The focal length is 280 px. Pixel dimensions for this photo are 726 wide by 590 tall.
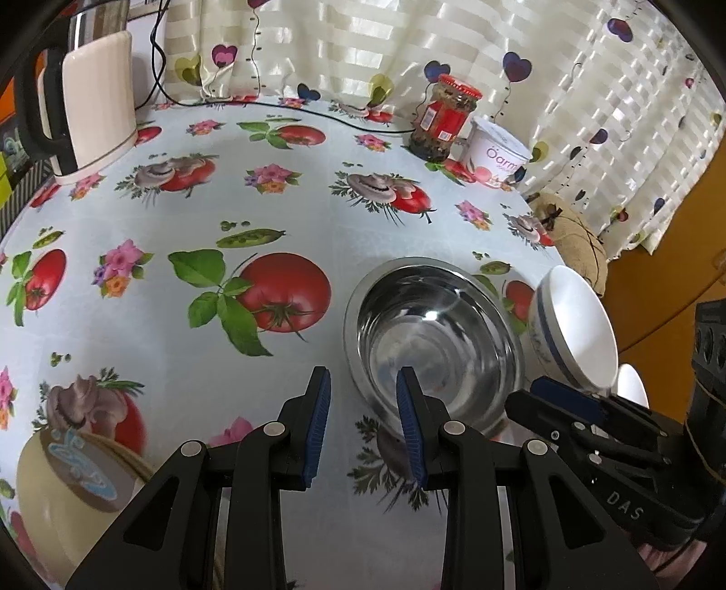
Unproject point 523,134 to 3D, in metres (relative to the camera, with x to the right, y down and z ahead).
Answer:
(0.301, -0.315, 0.381)

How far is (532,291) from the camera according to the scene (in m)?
0.279

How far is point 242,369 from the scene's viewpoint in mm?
156

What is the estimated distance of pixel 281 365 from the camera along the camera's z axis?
165 mm

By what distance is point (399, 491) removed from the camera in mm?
142

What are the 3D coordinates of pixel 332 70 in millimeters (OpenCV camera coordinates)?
(-46, -378, 330)

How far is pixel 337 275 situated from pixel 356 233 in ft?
0.166

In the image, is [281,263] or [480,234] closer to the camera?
[281,263]

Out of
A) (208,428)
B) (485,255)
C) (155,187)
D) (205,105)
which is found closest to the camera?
(208,428)

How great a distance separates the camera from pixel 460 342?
7.82 inches

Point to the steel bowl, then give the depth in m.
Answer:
[436, 341], 0.198 m

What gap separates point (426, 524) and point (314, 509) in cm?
7.2

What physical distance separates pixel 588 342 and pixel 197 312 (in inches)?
12.83

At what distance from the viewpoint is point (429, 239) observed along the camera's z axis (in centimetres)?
26.5

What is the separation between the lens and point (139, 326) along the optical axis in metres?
0.145

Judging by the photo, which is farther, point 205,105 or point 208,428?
point 205,105

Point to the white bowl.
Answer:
(576,331)

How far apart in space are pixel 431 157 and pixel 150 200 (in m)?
0.363

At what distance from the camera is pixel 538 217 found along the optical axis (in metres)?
0.542
